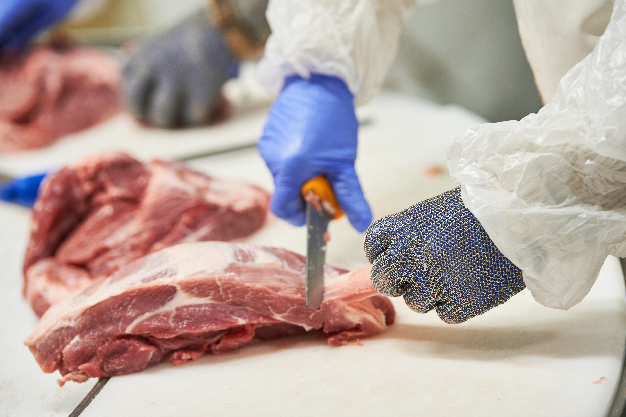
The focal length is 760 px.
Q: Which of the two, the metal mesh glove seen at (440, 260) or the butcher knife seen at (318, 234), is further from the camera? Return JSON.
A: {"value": "butcher knife"}
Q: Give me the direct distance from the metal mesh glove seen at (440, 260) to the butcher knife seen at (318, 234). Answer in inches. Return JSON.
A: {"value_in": 6.0}
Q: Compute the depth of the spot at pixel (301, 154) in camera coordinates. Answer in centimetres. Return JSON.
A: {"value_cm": 70.9}
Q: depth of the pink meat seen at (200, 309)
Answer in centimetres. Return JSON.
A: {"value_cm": 61.3}
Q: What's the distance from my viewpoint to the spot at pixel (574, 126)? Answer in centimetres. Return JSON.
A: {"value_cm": 52.8}
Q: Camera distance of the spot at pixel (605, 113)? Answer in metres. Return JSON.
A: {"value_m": 0.516}
